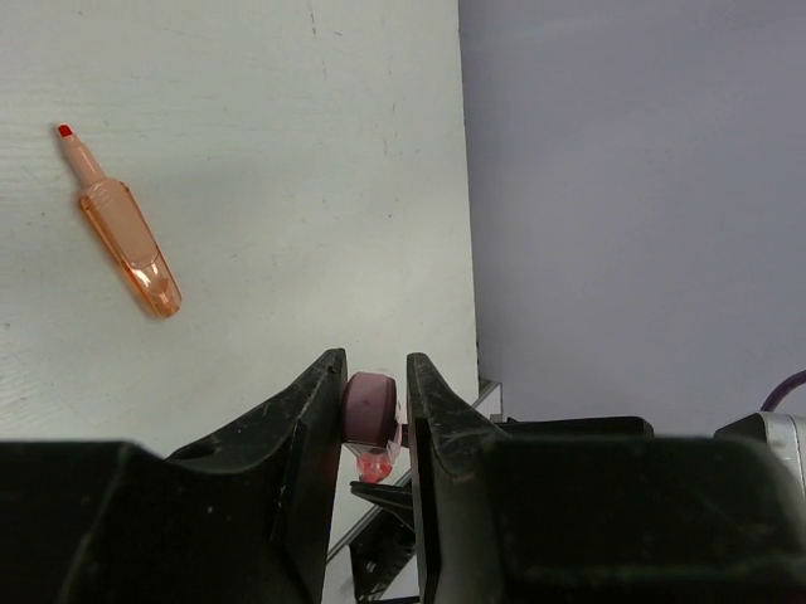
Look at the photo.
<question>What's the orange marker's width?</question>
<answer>2.6 cm.</answer>
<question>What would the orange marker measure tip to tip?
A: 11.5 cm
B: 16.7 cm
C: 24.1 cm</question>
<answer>A: 11.5 cm</answer>
